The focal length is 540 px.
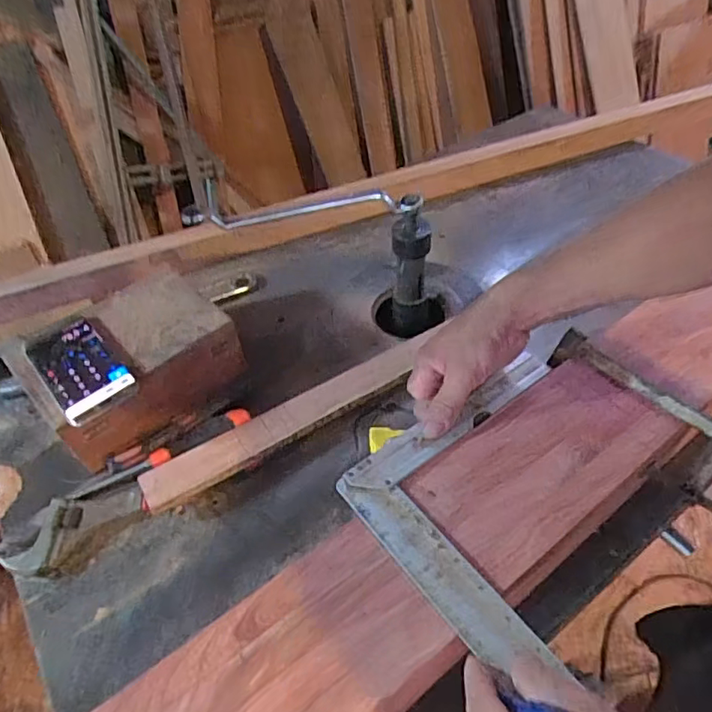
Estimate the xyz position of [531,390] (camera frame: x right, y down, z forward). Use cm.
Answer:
(16.5, 3.2, 50.9)

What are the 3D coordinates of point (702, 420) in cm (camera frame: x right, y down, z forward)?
(29.6, 5.5, 46.2)

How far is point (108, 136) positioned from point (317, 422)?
44.89 inches

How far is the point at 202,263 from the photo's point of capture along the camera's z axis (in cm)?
80.0

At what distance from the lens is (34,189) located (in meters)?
1.409

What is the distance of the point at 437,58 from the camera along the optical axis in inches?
66.56

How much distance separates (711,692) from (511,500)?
28.3 centimetres

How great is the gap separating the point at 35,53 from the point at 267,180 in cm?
71.6

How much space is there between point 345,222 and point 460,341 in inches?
17.78

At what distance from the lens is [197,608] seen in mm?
491

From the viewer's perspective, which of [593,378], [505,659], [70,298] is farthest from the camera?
[70,298]

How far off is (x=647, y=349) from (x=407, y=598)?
13.30 inches

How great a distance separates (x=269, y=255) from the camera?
818 mm

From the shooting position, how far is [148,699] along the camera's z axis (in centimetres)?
35.7

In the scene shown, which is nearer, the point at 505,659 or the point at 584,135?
the point at 505,659

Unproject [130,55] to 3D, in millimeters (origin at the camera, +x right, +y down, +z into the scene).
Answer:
(-525, -700, 1262)

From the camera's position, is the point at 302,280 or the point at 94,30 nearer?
the point at 302,280

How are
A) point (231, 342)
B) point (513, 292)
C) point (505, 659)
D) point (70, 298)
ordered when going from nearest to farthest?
point (505, 659) < point (513, 292) < point (231, 342) < point (70, 298)

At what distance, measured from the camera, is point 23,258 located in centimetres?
141.5

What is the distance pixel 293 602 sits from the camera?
39.4cm

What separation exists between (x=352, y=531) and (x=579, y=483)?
0.190 m

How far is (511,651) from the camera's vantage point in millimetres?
358

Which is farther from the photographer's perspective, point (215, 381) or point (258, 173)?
point (258, 173)
